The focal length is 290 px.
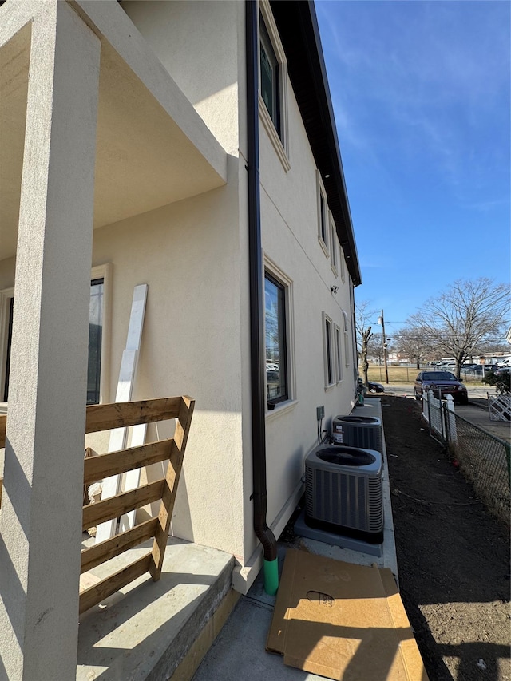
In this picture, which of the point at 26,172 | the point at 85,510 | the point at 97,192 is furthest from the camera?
the point at 97,192

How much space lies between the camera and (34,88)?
1256 mm

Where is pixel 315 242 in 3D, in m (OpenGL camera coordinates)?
(1.15, 1.88, -5.61)

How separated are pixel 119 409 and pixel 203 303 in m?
1.17

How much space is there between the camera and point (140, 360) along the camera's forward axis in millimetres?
2752

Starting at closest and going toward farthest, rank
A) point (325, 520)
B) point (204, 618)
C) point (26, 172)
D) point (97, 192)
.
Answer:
point (26, 172)
point (204, 618)
point (97, 192)
point (325, 520)

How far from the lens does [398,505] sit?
4055 mm

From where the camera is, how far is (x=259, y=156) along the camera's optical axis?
2922 mm

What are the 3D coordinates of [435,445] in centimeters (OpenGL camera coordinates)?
(442, -259, -721)

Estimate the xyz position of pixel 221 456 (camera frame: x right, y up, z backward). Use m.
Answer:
(-0.27, -0.91, -2.30)

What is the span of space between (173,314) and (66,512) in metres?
1.73

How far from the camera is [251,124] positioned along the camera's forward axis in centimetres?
266

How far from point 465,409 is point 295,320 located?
1353cm

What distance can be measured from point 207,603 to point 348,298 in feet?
37.8

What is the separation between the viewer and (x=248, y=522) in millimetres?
2268

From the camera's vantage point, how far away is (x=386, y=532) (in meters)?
3.16

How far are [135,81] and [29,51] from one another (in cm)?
47

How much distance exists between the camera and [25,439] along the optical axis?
107cm

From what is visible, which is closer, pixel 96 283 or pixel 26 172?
pixel 26 172

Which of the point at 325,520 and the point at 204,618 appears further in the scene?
the point at 325,520

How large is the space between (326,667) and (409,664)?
1.55 ft

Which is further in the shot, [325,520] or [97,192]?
[325,520]

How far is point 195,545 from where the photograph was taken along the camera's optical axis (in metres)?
2.36
